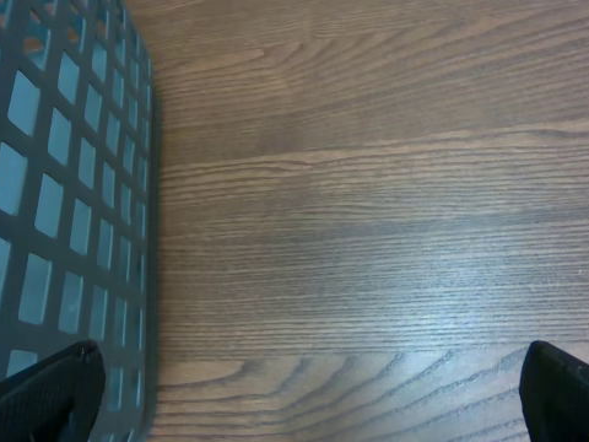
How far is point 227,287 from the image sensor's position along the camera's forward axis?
293 millimetres

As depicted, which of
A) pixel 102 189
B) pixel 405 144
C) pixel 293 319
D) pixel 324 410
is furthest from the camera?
pixel 405 144

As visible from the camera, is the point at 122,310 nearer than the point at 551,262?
Yes

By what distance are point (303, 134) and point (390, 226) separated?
109 millimetres

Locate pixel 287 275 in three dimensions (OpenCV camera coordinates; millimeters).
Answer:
(-5, 39, 288)

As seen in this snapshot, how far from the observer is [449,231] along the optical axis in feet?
0.918

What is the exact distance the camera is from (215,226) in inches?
12.38

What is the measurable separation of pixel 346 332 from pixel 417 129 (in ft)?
0.555

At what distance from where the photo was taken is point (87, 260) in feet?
0.629

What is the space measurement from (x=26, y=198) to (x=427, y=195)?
0.245 m

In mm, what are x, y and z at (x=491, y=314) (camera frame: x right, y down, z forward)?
(128, 61, 253)

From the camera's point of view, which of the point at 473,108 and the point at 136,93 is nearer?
the point at 136,93

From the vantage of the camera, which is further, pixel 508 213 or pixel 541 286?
pixel 508 213

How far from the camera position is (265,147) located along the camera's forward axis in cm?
33.6

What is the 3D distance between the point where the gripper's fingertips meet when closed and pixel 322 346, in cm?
17.8

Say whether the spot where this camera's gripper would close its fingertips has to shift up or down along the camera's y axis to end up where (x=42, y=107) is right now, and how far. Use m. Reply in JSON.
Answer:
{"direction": "up", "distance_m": 0.083}

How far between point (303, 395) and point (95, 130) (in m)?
0.201

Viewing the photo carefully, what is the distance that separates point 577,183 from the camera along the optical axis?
27.7 centimetres

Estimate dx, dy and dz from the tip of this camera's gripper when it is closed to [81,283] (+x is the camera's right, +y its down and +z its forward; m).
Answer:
(-0.099, -0.006, 0.088)

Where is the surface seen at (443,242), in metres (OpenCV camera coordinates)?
(0.105, 0.015, 0.277)

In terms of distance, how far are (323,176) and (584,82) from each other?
0.221m

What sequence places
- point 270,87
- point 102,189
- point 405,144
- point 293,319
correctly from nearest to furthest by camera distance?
point 102,189 < point 293,319 < point 405,144 < point 270,87

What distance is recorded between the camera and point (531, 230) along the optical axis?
27.0 centimetres

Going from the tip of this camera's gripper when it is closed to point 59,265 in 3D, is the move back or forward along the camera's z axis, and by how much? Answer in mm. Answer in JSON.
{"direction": "forward", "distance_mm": 75}

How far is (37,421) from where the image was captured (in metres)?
0.068

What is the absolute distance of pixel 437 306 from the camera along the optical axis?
26.1cm

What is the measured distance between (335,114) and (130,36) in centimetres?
16.8
